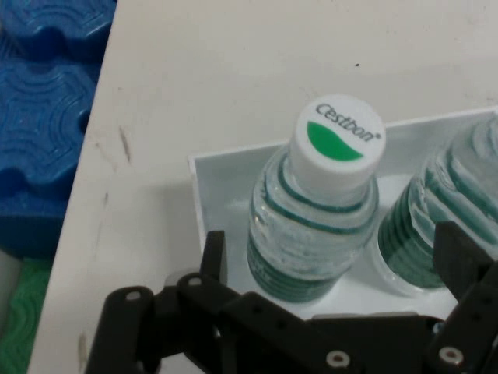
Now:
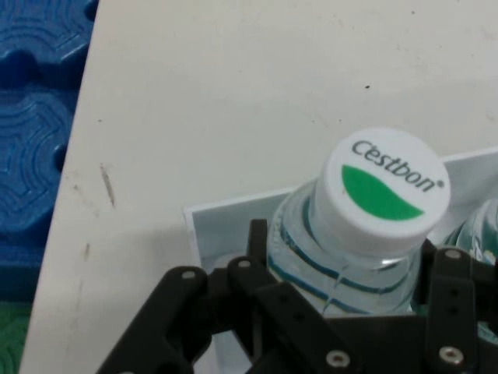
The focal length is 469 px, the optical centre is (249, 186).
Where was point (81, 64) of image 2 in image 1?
[104, 39]
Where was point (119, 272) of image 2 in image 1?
[133, 217]
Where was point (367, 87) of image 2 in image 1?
[356, 66]
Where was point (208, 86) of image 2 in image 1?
[217, 62]
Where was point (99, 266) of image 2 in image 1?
[116, 211]
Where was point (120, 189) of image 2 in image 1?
[135, 148]
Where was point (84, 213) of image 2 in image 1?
[104, 167]
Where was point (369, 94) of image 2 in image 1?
[362, 72]
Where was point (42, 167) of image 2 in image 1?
[68, 129]
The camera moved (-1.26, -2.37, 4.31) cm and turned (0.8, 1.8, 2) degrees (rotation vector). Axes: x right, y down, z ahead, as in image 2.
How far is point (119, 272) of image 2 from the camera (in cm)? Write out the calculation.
Match in image 1: (133, 217)
Lens distortion: small
Corrected for the turn = (133, 217) rotated by (-0.8, -1.8, -2) degrees = (118, 228)
Parallax in y = 228 - 272 = -44 px
Pixels from centre = 228 - 186 = 42 px
Depth = (focal length · move down - pixels from centre · move ahead) / parallax = (469 · (-2.37) - 42 · 4.31) / (-44) = (-1111.53 - 181.02) / (-44) = -1292.55 / (-44) = 29.4 cm
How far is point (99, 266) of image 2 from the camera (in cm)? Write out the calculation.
Match in image 1: (116, 211)
Lens distortion: small
Corrected for the turn = (116, 211) rotated by (-0.8, -1.8, -2) degrees = (101, 223)
Parallax in y = 223 - 266 = -43 px
Pixels from centre = 223 - 186 = 37 px
Depth = (focal length · move down - pixels from centre · move ahead) / parallax = (469 · (-2.37) - 37 · 4.31) / (-43) = (-1111.53 - 159.47) / (-43) = -1271 / (-43) = 29.6 cm
